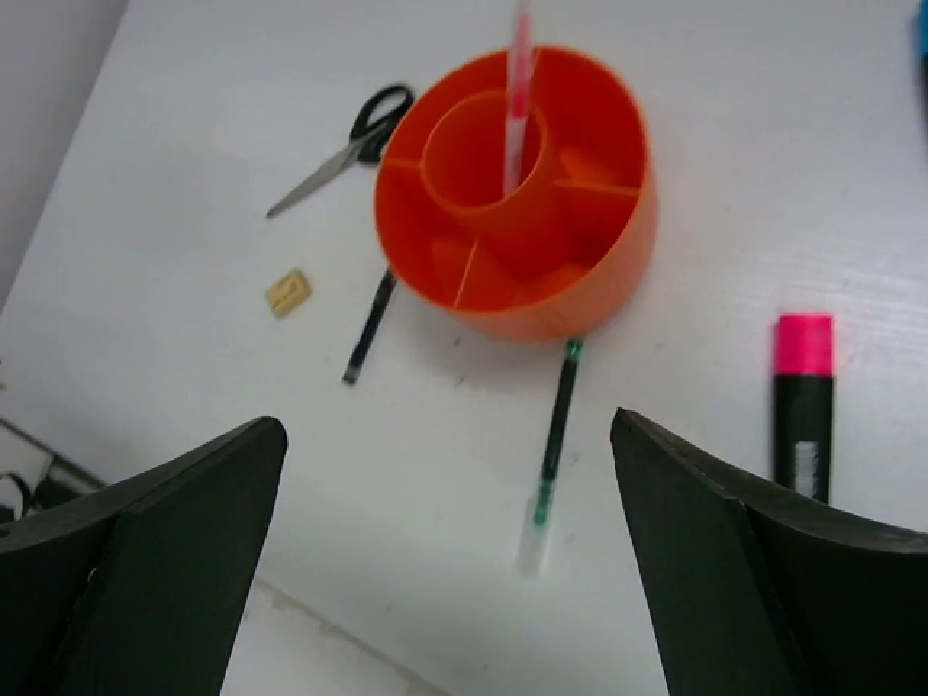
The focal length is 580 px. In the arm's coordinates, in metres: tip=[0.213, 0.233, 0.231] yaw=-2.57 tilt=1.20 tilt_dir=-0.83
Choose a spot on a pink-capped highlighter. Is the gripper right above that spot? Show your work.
Pink-capped highlighter: at (804, 351)
Where the gripper would land: (600, 477)
Gap right in the picture ≈ 0.111 m
Gap up in the picture ≈ 0.058 m
Picture right, in the arm's axes = (cos(yaw), sin(yaw)) = (cos(-2.57), sin(-2.57)) = (-0.841, -0.541)
Picture up, in the arm's axes = (-sin(yaw), cos(yaw)) = (0.541, -0.841)
Move = gap right × picture right + gap up × picture up = 0.111 × (-0.841, -0.541) + 0.058 × (0.541, -0.841) = (-0.062, -0.109) m
Goal = tip + move = (0.213, 0.233) + (-0.062, -0.109) = (0.151, 0.124) m
Length of the move = √((-0.062)² + (-0.109)²) = 0.125 m
Lined up (within 0.02 m)? 0.125 ≥ 0.02, so no
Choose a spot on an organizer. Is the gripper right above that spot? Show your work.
Organizer: at (532, 264)
Where the gripper would land: (600, 477)
Gap right in the picture ≈ -0.020 m
Gap up in the picture ≈ 0.116 m
Picture right, in the arm's axes = (cos(yaw), sin(yaw)) = (cos(-2.57), sin(-2.57)) = (-0.841, -0.541)
Picture up, in the arm's axes = (-sin(yaw), cos(yaw)) = (0.541, -0.841)
Move = gap right × picture right + gap up × picture up = -0.020 × (-0.841, -0.541) + 0.116 × (0.541, -0.841) = (0.080, -0.087) m
Goal = tip + move = (0.213, 0.233) + (0.080, -0.087) = (0.293, 0.146) m
Length of the move = √(0.080² + (-0.087)²) = 0.118 m
Lined up (within 0.02 m)? 0.118 ≥ 0.02, so no
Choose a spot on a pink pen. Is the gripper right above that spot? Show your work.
Pink pen: at (519, 54)
Where the gripper would land: (600, 477)
Gap right in the picture ≈ 0.008 m, ignoring height (the point only appears left of the landing spot because of the viewpoint)
Gap up in the picture ≈ 0.165 m
Picture right, in the arm's axes = (cos(yaw), sin(yaw)) = (cos(-2.57), sin(-2.57)) = (-0.841, -0.541)
Picture up, in the arm's axes = (-sin(yaw), cos(yaw)) = (0.541, -0.841)
Move = gap right × picture right + gap up × picture up = 0.008 × (-0.841, -0.541) + 0.165 × (0.541, -0.841) = (0.083, -0.143) m
Goal = tip + move = (0.213, 0.233) + (0.083, -0.143) = (0.296, 0.090) m
Length of the move = √(0.083² + (-0.143)²) = 0.165 m
Lined up (within 0.02 m)? 0.165 ≥ 0.02, so no
